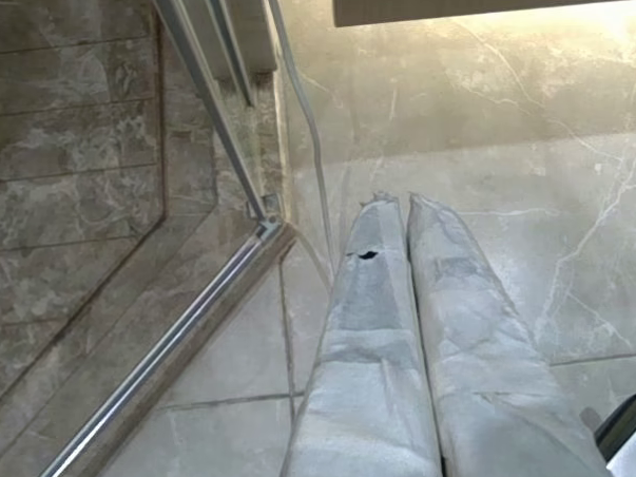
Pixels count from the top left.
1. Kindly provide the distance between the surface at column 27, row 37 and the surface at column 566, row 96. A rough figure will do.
63 centimetres
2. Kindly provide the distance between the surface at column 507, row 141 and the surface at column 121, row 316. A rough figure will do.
46 centimetres
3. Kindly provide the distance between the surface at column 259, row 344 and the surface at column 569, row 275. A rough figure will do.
33 centimetres
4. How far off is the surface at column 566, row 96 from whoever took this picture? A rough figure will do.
78 centimetres
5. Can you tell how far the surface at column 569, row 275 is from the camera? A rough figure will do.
72 centimetres
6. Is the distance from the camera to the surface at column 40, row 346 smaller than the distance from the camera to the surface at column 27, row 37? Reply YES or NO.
YES
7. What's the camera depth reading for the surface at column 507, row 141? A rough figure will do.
77 centimetres
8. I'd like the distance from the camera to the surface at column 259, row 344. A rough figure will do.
71 centimetres
